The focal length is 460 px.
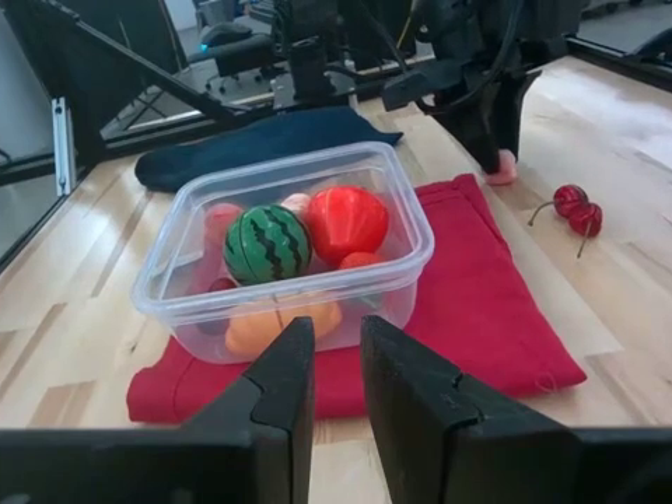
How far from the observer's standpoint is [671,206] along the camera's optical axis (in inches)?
13.70

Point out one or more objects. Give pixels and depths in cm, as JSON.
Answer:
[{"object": "green striped ball", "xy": [268, 242], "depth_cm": 29.6}]

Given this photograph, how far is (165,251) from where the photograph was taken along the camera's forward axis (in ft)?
0.943

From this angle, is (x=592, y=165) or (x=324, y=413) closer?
(x=324, y=413)

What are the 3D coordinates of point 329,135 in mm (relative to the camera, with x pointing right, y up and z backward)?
(-9, 136, -532)

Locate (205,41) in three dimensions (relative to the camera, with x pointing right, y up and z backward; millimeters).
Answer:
(-293, 470, -986)

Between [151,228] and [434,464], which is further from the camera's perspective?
[151,228]

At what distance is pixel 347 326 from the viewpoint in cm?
26.1

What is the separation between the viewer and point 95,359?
311mm

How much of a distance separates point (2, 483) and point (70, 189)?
0.672m

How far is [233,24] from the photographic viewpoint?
3.260 feet

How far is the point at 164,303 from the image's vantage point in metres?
0.234

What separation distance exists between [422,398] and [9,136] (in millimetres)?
4114

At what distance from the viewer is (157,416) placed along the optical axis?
24.6cm

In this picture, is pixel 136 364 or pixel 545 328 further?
pixel 136 364

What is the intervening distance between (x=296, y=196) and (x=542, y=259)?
0.594 ft

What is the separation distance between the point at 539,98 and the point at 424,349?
555 millimetres

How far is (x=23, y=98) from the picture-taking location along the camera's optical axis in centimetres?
321.1
